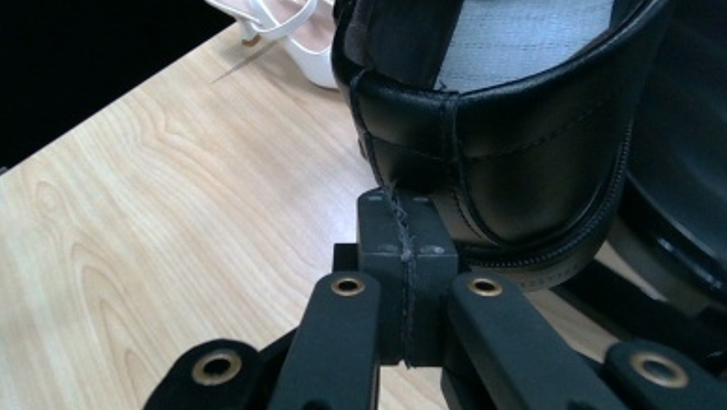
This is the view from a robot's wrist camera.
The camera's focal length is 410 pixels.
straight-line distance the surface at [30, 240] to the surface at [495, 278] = 40.7 cm
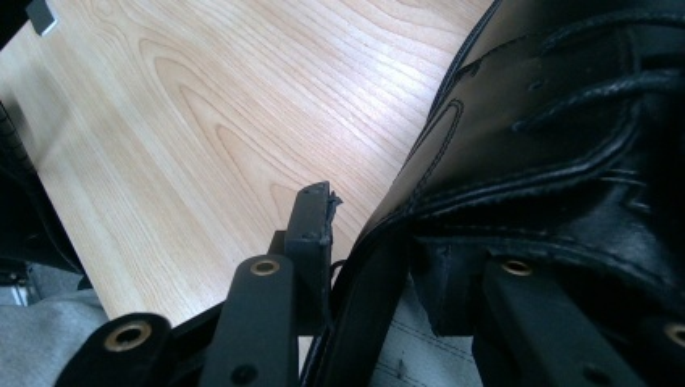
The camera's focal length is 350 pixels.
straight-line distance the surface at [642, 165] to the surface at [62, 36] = 40.5 cm
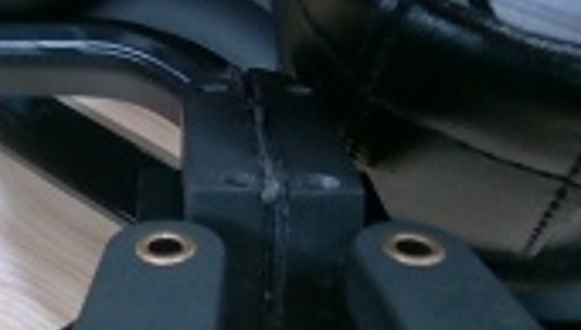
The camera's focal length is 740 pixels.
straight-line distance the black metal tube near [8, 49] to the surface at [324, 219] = 13.8 cm
